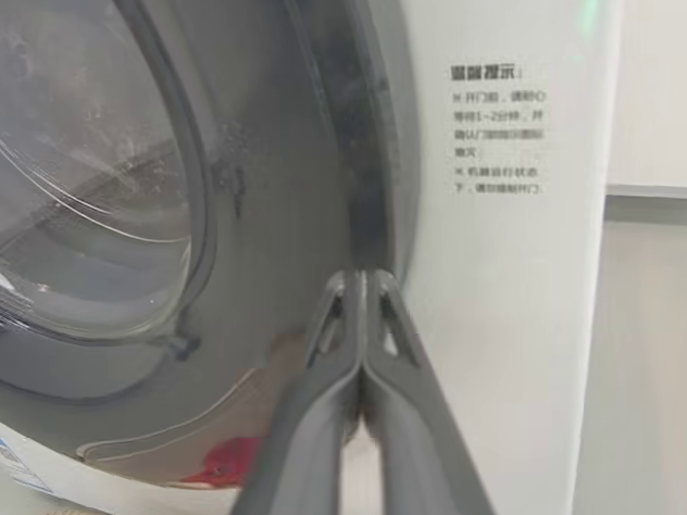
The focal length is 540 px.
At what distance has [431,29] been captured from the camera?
143mm

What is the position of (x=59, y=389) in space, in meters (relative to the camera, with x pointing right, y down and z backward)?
(-0.163, 0.076, -0.305)

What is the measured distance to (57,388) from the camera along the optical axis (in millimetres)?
306

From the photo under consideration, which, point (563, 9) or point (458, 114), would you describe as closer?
point (563, 9)

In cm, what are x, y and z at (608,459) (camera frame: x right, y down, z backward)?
(25.3, 19.3, -52.1)

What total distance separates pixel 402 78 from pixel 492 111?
2.8 cm

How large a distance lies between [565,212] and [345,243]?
6.9cm

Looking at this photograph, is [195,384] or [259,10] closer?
[259,10]

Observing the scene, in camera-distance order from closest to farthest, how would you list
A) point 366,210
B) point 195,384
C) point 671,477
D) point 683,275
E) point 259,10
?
1. point 259,10
2. point 366,210
3. point 195,384
4. point 671,477
5. point 683,275

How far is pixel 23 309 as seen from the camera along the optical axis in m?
0.324

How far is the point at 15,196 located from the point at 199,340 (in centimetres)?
20.0

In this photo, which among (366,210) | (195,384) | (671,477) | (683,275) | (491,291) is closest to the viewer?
(366,210)

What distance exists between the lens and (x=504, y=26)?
0.136m

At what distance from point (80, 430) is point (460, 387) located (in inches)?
8.78

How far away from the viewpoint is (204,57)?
0.144 m

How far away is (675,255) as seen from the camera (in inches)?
28.74

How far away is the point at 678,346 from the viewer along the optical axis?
2.005 feet

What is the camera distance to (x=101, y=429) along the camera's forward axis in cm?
30.2

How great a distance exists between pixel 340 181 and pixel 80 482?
0.473 m

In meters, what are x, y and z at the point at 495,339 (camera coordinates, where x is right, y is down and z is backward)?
(0.058, 0.032, -0.208)

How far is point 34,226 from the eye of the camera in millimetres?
339
